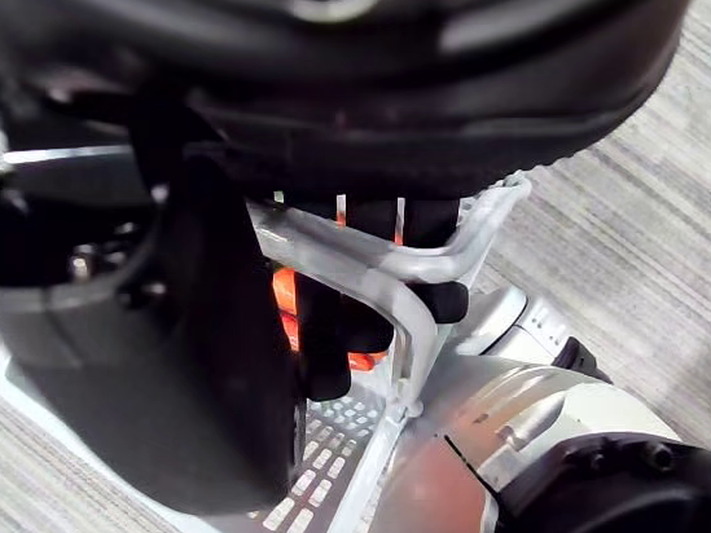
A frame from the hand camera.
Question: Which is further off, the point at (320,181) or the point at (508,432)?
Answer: The point at (508,432)

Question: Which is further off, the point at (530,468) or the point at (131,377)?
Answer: The point at (530,468)

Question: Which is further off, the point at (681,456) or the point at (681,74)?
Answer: The point at (681,74)

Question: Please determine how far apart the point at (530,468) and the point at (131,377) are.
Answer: 12.9 cm

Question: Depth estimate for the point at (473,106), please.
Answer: 4.8 cm

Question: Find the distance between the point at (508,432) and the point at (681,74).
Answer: 63.4 cm

